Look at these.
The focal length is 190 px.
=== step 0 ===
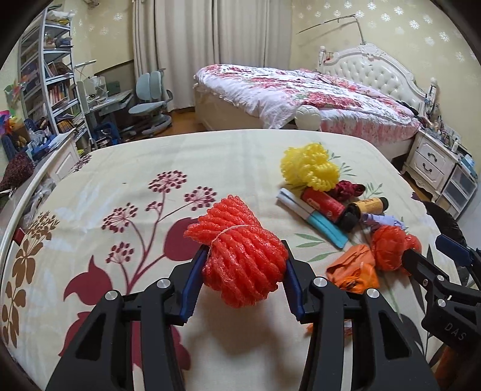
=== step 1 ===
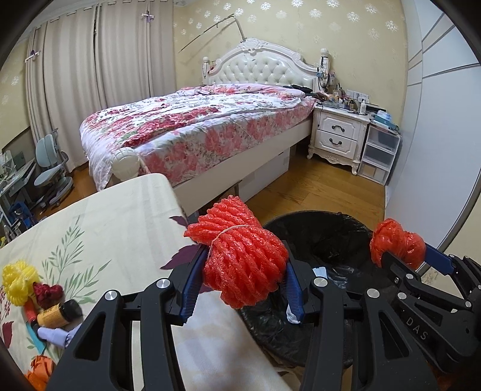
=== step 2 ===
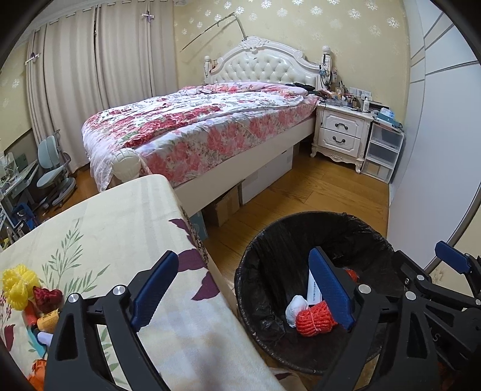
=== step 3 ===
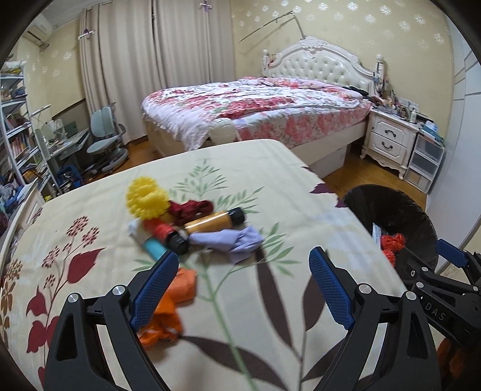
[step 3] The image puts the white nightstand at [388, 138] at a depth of 50.1 inches.
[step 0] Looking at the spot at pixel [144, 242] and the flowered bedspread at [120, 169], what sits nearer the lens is the spot at pixel [144, 242].
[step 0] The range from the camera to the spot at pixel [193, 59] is 78.5 inches.
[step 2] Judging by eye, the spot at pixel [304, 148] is 73.2 inches from the camera.
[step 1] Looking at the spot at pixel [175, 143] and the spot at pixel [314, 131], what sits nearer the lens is the spot at pixel [175, 143].
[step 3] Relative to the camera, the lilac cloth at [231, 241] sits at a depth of 7.2 inches.
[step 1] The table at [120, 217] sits 9.2 inches from the camera.
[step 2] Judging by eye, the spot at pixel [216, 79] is 92.2 inches from the camera.
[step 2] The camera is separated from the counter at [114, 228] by 8.5 inches.
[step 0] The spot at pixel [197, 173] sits 10.4 inches from the camera.
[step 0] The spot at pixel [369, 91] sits 49.2 inches from the camera.
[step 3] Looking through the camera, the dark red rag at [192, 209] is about 8.6 inches away.
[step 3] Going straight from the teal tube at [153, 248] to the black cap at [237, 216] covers 4.2 inches.
